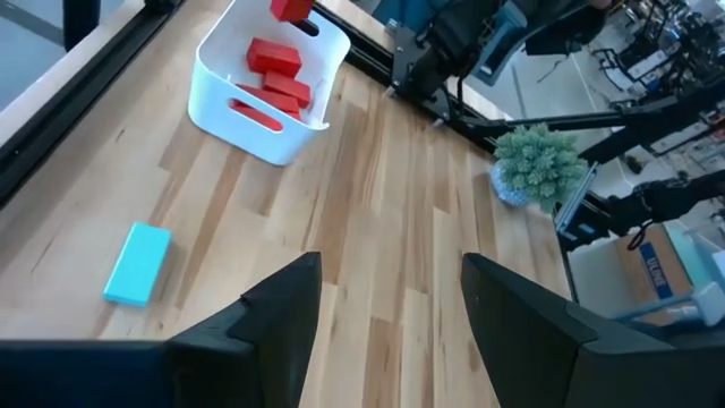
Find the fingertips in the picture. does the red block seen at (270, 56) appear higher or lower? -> Higher
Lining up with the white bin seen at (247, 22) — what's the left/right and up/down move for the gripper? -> 156 mm to the left, then 117 mm up
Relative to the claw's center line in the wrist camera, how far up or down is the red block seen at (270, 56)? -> 77 mm up
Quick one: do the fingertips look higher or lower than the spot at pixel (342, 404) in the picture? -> Higher
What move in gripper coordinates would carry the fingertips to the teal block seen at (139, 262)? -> 185 mm to the left, then 81 mm down, then 154 mm forward
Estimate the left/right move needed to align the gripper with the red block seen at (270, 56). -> 129 mm to the left
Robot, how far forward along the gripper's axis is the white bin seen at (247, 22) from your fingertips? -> About 402 mm
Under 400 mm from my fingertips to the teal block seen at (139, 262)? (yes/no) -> Yes
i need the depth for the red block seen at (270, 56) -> About 451 mm
